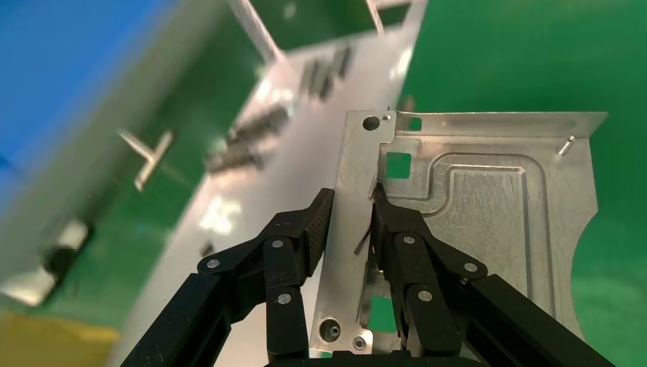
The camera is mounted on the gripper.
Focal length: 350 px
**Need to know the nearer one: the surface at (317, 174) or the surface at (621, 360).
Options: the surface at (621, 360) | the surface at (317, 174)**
the surface at (621, 360)

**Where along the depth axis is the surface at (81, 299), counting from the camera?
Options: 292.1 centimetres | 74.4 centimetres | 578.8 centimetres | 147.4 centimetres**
74.4 centimetres

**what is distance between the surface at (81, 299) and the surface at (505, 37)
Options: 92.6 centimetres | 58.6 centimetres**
92.6 centimetres

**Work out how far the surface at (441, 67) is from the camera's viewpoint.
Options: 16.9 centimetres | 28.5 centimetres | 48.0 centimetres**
48.0 centimetres

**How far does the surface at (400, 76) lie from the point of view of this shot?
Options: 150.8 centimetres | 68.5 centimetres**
68.5 centimetres

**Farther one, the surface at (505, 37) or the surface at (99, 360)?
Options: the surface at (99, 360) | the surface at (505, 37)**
the surface at (99, 360)

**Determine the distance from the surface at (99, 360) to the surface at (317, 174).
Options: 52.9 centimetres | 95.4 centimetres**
52.9 centimetres

